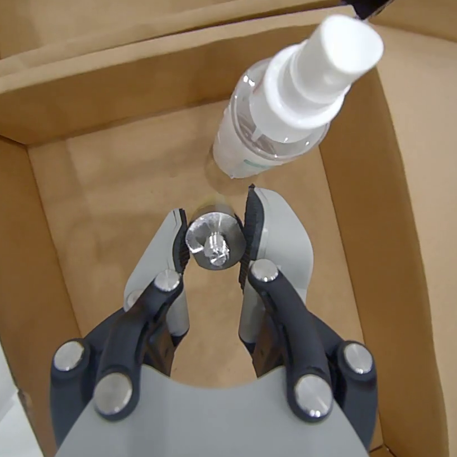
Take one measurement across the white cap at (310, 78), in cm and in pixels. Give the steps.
Actual span ≈ 4.2 cm
Opposite edges: (266, 135), (357, 19)
Span in pixels = sqrt((357 - 266)^2 + (135 - 19)^2) = 147 px
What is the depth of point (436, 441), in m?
0.159
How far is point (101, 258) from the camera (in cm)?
18.4
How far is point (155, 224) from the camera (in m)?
0.189
